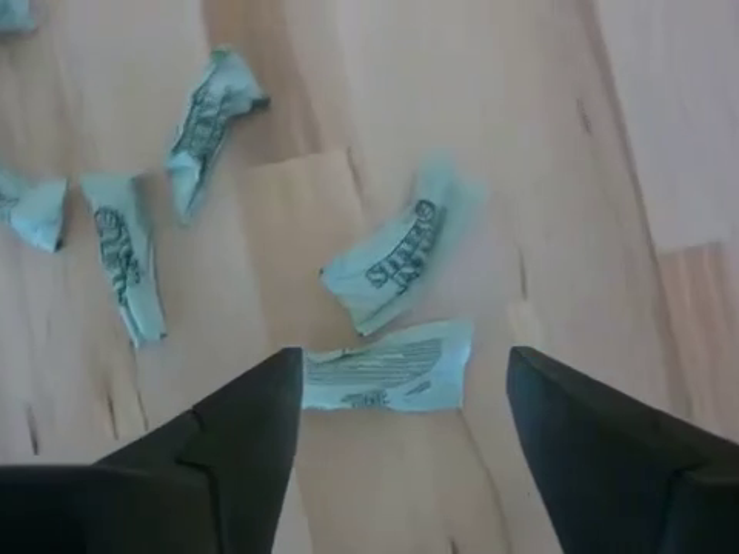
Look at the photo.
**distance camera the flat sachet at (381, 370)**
15.2 cm

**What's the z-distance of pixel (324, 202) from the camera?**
16.5 cm

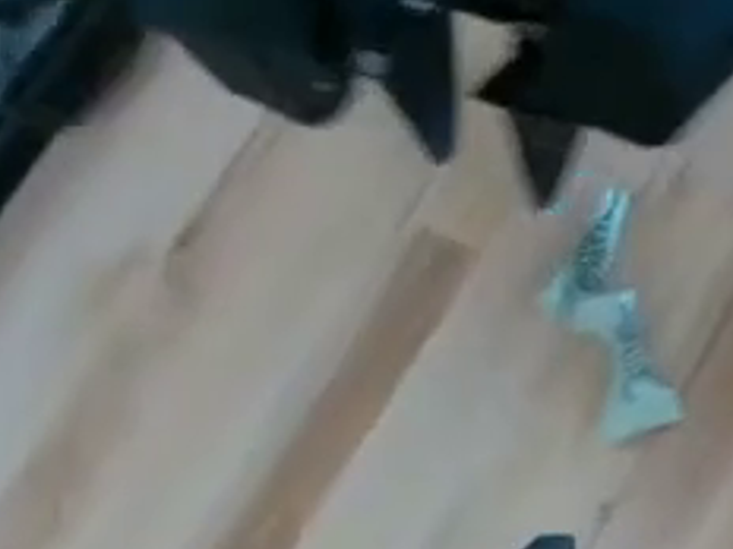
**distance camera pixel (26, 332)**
49.2 cm

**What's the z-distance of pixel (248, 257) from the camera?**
45.6 cm

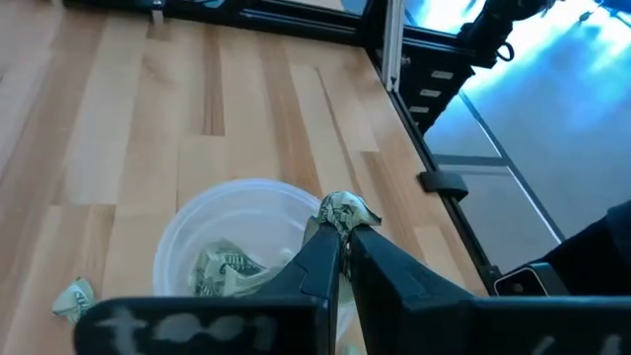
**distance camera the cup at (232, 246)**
20.9 cm

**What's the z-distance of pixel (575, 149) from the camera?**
215.3 cm

